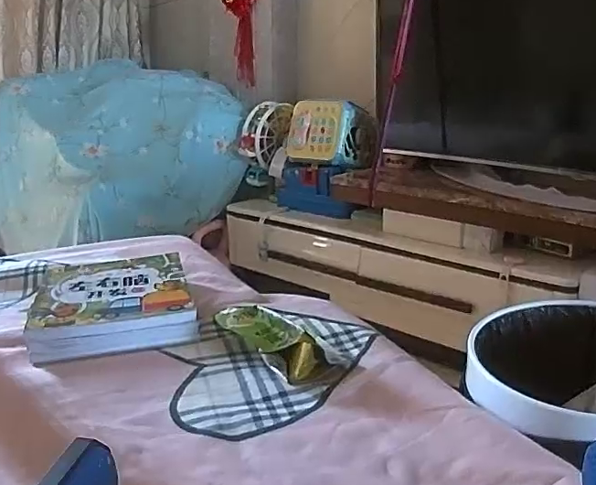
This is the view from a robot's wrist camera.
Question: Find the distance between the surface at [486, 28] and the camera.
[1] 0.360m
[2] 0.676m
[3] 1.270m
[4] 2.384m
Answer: 3

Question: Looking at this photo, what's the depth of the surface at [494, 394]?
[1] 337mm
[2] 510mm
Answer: 1

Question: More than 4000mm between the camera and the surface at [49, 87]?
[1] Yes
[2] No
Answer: 2

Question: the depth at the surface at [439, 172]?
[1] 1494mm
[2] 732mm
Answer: 1

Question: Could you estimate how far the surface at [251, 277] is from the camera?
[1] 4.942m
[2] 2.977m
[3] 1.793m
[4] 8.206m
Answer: 3

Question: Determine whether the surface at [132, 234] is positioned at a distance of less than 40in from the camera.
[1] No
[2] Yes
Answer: 1

